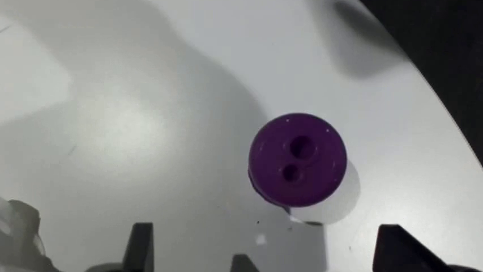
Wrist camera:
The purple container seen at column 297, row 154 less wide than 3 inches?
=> Yes
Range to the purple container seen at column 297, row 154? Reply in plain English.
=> From the viewpoint of this photo, the purple container seen at column 297, row 154 is 7.7 inches away.
